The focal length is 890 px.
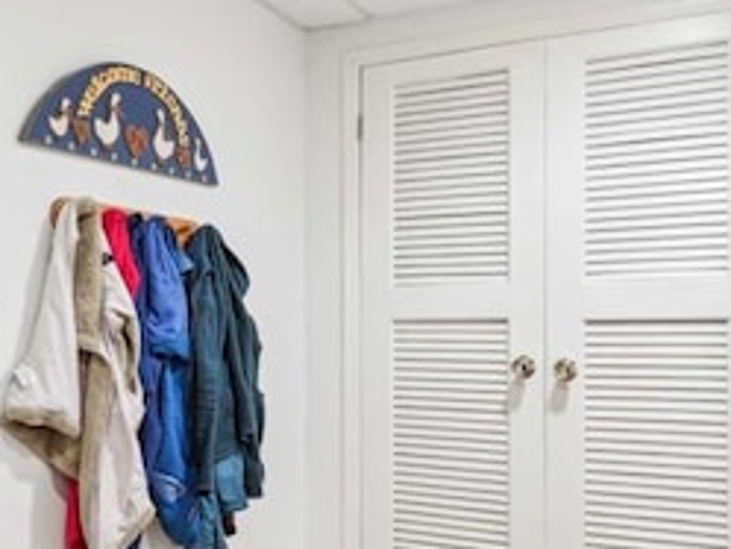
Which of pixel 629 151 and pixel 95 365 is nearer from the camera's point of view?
pixel 95 365

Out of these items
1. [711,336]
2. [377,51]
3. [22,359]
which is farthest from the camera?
[377,51]

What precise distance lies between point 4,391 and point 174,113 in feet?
3.28

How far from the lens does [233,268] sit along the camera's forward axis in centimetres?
281

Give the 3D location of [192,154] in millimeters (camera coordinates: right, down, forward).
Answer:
(-529, -359, 2693)

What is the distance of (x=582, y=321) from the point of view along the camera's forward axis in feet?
9.70

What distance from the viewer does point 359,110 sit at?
11.0 feet

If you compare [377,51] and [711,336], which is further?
[377,51]

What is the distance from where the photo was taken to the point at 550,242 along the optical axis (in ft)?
9.91

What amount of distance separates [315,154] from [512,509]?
1486 millimetres

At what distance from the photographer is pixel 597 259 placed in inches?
116

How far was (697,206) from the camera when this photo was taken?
2.86 metres

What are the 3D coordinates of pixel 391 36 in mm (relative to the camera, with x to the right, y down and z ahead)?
(85, -854, 3325)

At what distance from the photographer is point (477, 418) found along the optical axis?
122 inches

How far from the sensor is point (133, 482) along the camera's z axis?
7.26 feet

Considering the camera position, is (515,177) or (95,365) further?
(515,177)

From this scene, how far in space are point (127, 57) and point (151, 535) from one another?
1.37 metres

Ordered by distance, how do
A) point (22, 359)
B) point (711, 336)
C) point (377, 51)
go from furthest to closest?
point (377, 51) > point (711, 336) > point (22, 359)

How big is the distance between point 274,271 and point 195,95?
702 millimetres

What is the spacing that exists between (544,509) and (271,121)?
1.64 metres

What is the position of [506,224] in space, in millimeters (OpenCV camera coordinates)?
(470, -162, 3101)

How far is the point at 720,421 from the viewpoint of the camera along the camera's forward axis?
9.16ft

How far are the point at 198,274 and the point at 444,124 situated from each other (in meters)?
1.11
